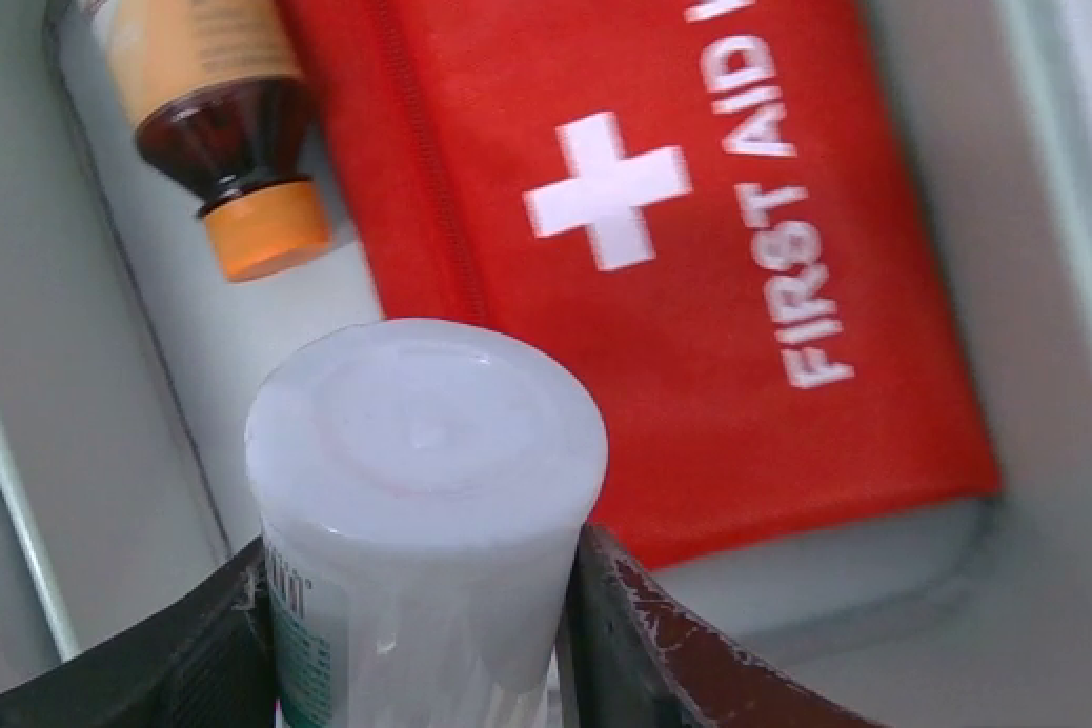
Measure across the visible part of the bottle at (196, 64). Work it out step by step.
Real span ≈ 4.1 cm
Opposite edges: (119, 93), (283, 32)
Span in pixels = √((283 - 119)² + (93 - 32)²) = 175 px
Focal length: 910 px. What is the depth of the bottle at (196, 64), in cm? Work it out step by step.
Depth = focal length · real span / span in pixels = 910 · 4.1 / 175 = 21.3 cm
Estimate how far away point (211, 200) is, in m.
0.216
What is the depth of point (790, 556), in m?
0.239
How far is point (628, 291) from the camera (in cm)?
21.7
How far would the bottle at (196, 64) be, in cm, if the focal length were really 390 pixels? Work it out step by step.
Depth = focal length · real span / span in pixels = 390 · 4.1 / 175 = 9.1 cm
